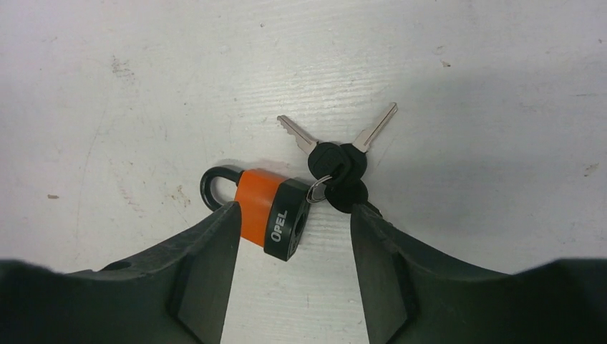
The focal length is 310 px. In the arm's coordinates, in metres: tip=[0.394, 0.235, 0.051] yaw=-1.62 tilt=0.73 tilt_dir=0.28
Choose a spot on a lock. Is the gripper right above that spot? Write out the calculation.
Lock: pixel (270, 195)
Spot straight below the gripper: (309, 195)
Gap right in the image ≈ -0.021 m
Gap up in the image ≈ 0.000 m
Image right, in the arm's axes = (cos(yaw), sin(yaw)) = (cos(-1.62), sin(-1.62)) = (-0.049, -0.999)
Image up, in the arm's axes = (-sin(yaw), cos(yaw)) = (0.999, -0.049)
Move = gap right × image right + gap up × image up = -0.021 × (-0.049, -0.999) + 0.000 × (0.999, -0.049) = (0.001, 0.021) m
Target = tip + move = (0.394, 0.235) + (0.001, 0.021) = (0.395, 0.256) m
Length of the move = √(0.001² + 0.021²) = 0.021 m
Lined up (within 0.02 m)? 0.021 ≥ 0.02, so no
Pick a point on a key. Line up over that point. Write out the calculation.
Key: pixel (329, 161)
Spot straight below the gripper: (309, 195)
Gap right in the image ≈ 0.010 m
Gap up in the image ≈ 0.020 m
Image right, in the arm's axes = (cos(yaw), sin(yaw)) = (cos(-1.62), sin(-1.62)) = (-0.049, -0.999)
Image up, in the arm's axes = (-sin(yaw), cos(yaw)) = (0.999, -0.049)
Move = gap right × image right + gap up × image up = 0.010 × (-0.049, -0.999) + 0.020 × (0.999, -0.049) = (0.019, -0.011) m
Target = tip + move = (0.394, 0.235) + (0.019, -0.011) = (0.413, 0.224) m
Length of the move = √(0.019² + (-0.011)²) = 0.022 m
Already lined up (within 0.02 m)? 0.022 ≥ 0.02, so no
